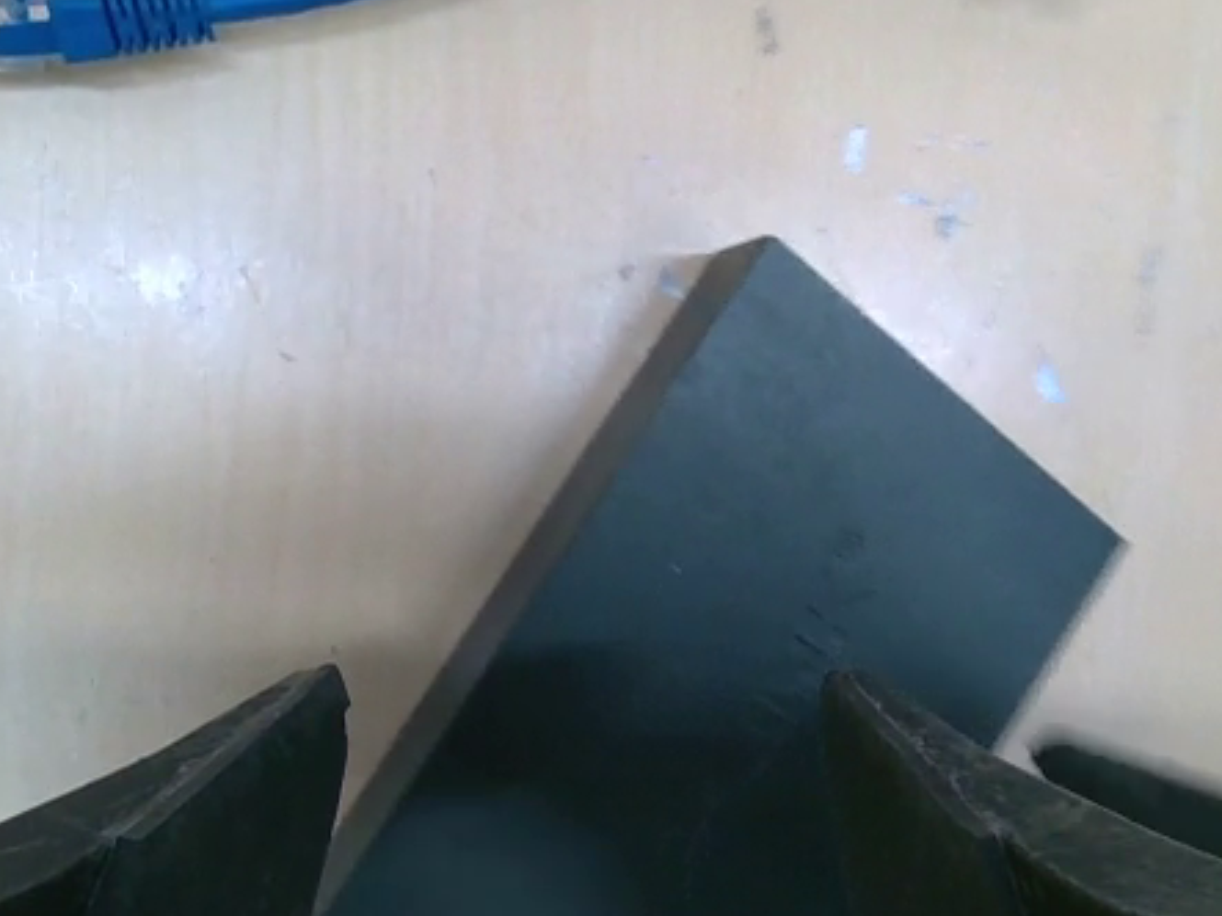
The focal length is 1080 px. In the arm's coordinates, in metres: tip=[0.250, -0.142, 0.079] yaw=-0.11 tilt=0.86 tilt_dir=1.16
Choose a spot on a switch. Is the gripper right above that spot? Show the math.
Switch: pixel (729, 696)
Spot straight below the gripper: (527, 657)
Gap right in the image ≈ 0.036 m
Gap up in the image ≈ -0.009 m
Image right, in the arm's axes = (cos(yaw), sin(yaw)) = (cos(-0.11), sin(-0.11)) = (0.994, -0.110)
Image up, in the arm's axes = (-sin(yaw), cos(yaw)) = (0.110, 0.994)
Move = gap right * image right + gap up * image up = 0.036 * (0.994, -0.110) + (-0.009) * (0.110, 0.994) = (0.035, -0.013) m
Goal = tip + move = (0.250, -0.142) + (0.035, -0.013) = (0.285, -0.155) m
Distance to move = sqrt(0.035^2 + (-0.013)^2) = 0.037 m
Lined up (within 0.02 m)? 0.037 >= 0.02, so no
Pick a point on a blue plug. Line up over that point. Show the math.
Blue plug: pixel (39, 20)
Spot straight below the gripper: (527, 657)
Gap right in the image ≈ -0.071 m
Gap up in the image ≈ 0.097 m
Image right, in the arm's axes = (cos(yaw), sin(yaw)) = (cos(-0.11), sin(-0.11)) = (0.994, -0.110)
Image up, in the arm's axes = (-sin(yaw), cos(yaw)) = (0.110, 0.994)
Move = gap right * image right + gap up * image up = -0.071 * (0.994, -0.110) + 0.097 * (0.110, 0.994) = (-0.060, 0.104) m
Goal = tip + move = (0.250, -0.142) + (-0.060, 0.104) = (0.190, -0.038) m
Distance to move = sqrt((-0.060)^2 + 0.104^2) = 0.120 m
Already lined up (within 0.02 m)? 0.120 >= 0.02, so no
